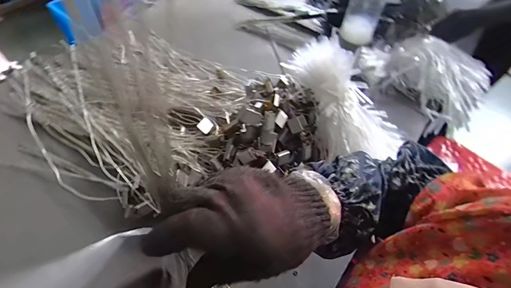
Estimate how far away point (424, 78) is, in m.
0.815
